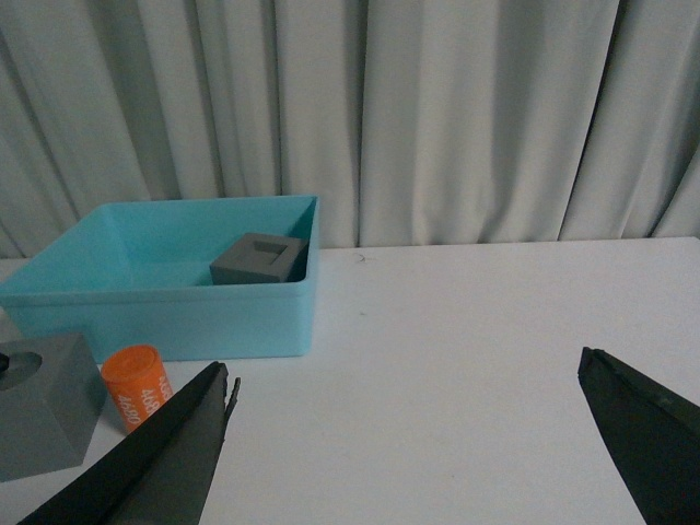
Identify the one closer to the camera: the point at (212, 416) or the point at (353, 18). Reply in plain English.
In this photo, of the point at (212, 416) and the point at (353, 18), the one closer to the camera is the point at (212, 416).

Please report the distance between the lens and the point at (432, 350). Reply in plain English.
Judging by eye, the point at (432, 350) is 0.492 m from the camera.

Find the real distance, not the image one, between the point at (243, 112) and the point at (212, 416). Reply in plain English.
The point at (212, 416) lies at a distance from the point at (243, 112) of about 0.537 m.

